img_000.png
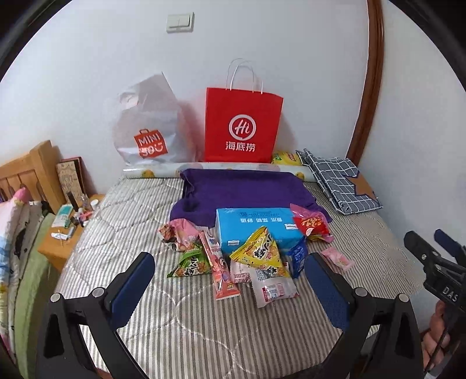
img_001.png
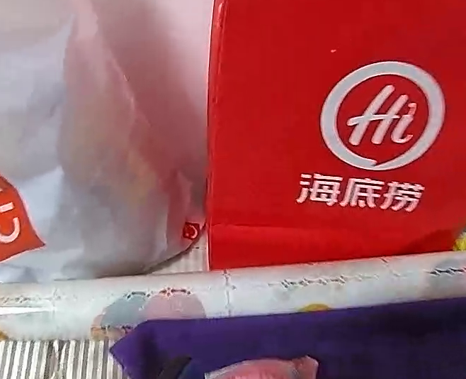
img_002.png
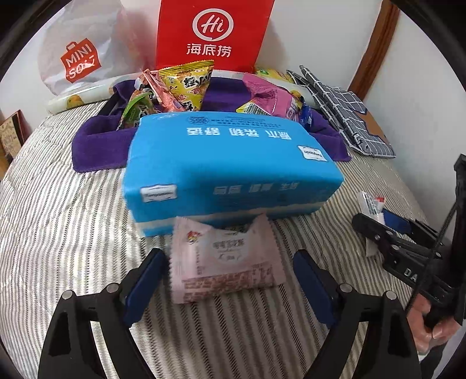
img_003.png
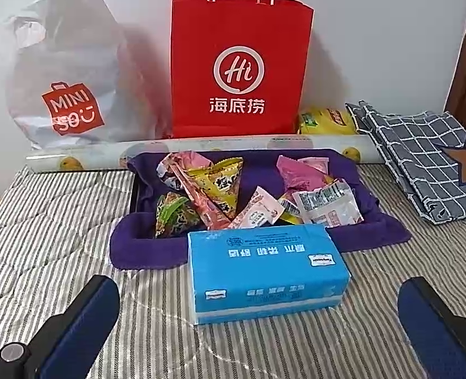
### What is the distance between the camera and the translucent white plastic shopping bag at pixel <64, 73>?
It's about 458 mm away.

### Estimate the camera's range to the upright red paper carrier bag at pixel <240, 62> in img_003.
It's roughly 538 mm from the lens.

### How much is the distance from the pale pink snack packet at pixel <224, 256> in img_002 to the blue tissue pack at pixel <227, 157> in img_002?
My estimate is 59 mm.

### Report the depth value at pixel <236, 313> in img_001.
It's roughly 284 mm from the lens.

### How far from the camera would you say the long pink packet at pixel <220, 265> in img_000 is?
Roughly 255 mm.

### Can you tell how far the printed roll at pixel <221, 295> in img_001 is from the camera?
Estimated at 288 mm.

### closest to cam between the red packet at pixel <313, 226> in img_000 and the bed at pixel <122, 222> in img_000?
Pretty sure it's the red packet.

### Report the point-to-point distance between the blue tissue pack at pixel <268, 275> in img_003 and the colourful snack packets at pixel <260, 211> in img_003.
Somewhere around 125 mm.

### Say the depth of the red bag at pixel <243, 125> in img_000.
Looks like 513 mm.

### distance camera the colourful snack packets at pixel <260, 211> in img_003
The depth is 428 mm.

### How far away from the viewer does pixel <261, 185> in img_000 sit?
It's about 523 mm away.

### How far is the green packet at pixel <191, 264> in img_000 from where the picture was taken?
Somewhere near 252 mm.

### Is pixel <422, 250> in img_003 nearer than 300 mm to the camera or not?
No.

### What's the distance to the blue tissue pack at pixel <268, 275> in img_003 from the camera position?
It's roughly 316 mm from the lens.

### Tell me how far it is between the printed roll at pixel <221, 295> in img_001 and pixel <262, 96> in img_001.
Roughly 131 mm.

